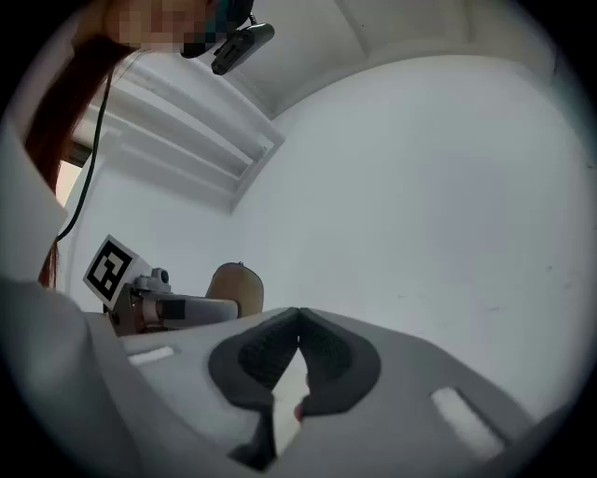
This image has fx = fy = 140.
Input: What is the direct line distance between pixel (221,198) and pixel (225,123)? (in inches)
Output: 21.4 in
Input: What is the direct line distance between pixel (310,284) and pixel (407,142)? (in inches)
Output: 26.3 in
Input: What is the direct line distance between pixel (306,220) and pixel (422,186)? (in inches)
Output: 17.7 in
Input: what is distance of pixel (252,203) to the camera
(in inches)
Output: 35.1 in
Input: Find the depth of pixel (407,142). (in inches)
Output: 15.7 in
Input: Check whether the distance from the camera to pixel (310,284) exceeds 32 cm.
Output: yes
